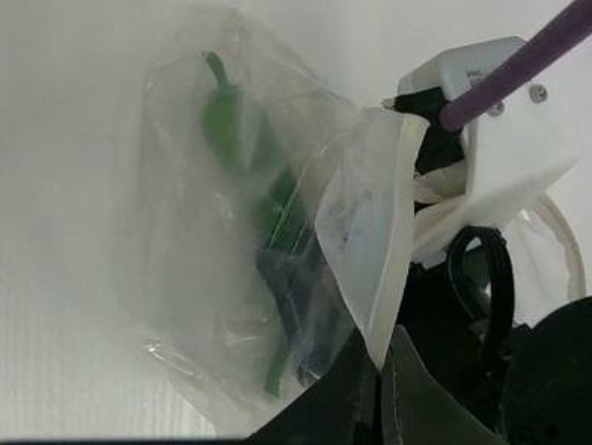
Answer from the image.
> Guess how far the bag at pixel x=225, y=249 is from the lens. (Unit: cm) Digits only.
31.3
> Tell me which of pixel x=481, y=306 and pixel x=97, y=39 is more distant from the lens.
pixel x=97, y=39
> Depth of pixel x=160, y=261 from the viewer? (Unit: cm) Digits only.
29.6
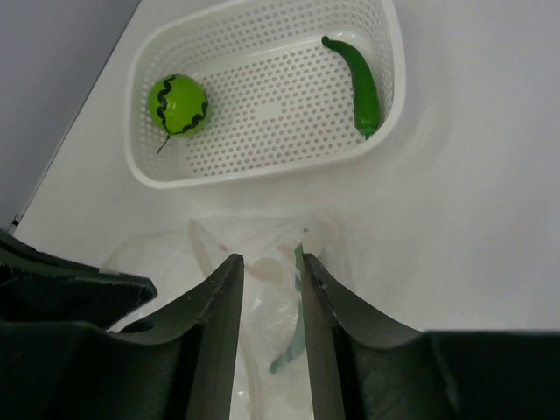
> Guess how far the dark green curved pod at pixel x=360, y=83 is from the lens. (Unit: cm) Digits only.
42.3
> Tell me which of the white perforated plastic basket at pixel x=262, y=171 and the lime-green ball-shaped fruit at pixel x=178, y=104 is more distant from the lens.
lime-green ball-shaped fruit
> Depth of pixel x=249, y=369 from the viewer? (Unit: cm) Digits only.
43.4
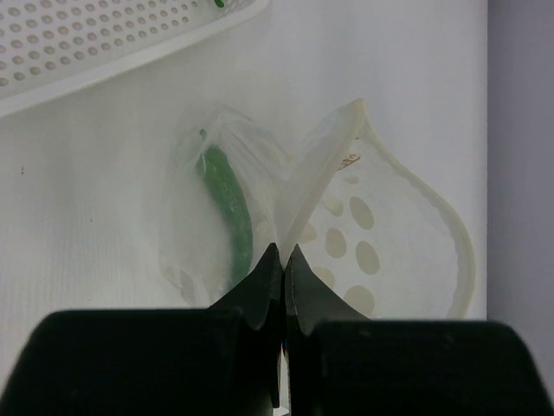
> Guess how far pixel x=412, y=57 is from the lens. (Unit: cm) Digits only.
53.9
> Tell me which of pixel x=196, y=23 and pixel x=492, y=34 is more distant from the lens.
pixel x=492, y=34
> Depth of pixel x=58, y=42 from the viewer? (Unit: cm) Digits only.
27.4
